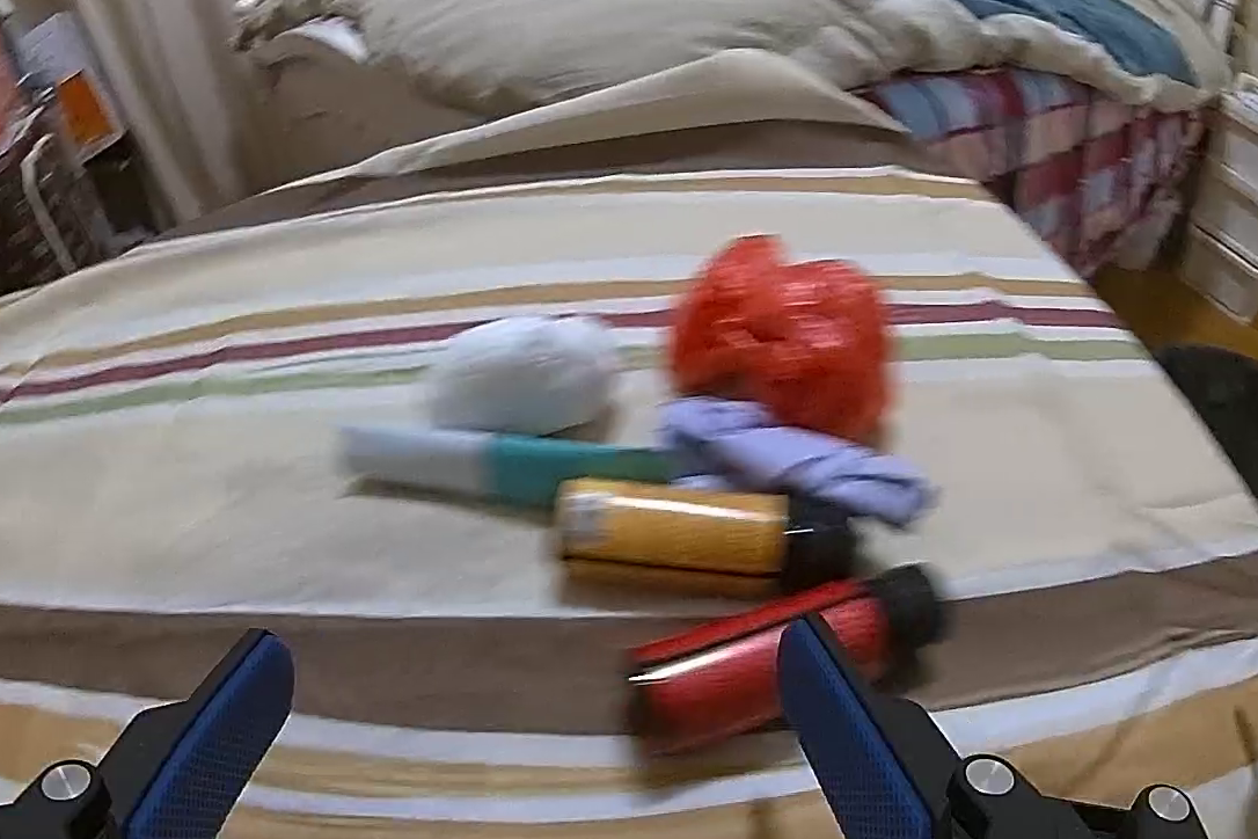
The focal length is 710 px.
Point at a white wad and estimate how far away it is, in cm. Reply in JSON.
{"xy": [523, 373], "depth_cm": 18.3}
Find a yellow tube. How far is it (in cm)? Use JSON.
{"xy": [685, 537], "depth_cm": 15.3}
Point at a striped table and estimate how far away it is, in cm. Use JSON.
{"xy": [59, 502], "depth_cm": 22.1}
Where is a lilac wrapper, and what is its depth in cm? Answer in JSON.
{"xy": [799, 460], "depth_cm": 16.1}
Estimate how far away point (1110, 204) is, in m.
0.796
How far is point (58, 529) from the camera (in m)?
0.211
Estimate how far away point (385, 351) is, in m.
0.251
